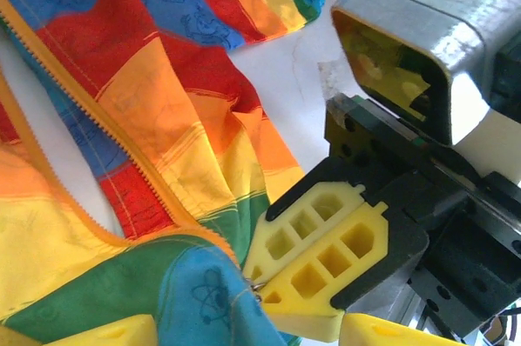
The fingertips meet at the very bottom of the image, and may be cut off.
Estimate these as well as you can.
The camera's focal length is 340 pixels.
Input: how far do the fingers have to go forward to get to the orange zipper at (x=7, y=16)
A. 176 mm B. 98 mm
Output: A. 176 mm
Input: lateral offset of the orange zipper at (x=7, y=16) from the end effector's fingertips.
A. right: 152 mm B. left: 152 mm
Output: B. left: 152 mm
